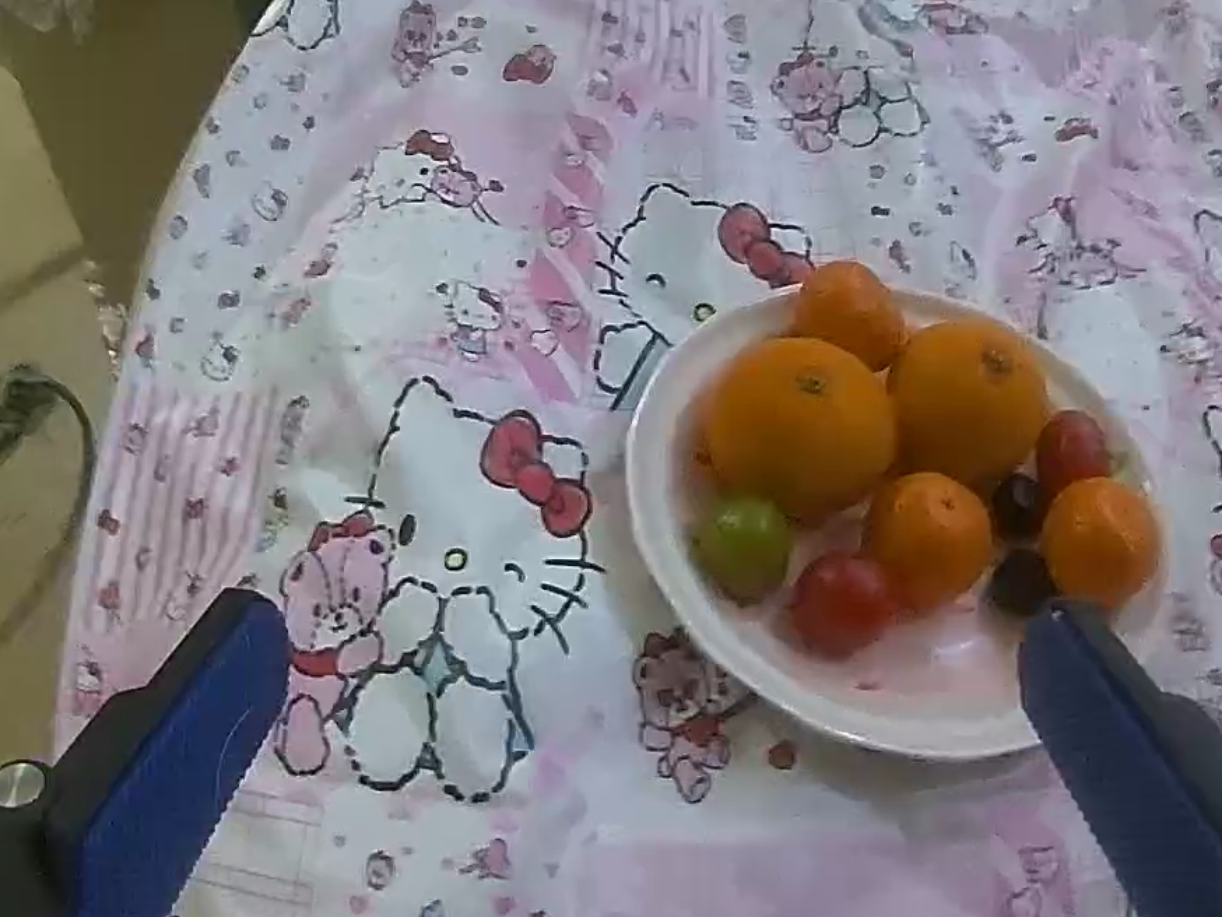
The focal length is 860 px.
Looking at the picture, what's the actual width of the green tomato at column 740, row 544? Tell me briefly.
About 34 millimetres, judging by the image.

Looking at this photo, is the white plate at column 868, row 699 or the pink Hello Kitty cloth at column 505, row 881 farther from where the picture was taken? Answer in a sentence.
The white plate, it's more distant.

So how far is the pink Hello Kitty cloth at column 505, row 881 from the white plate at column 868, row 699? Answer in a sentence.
I get 119 millimetres.

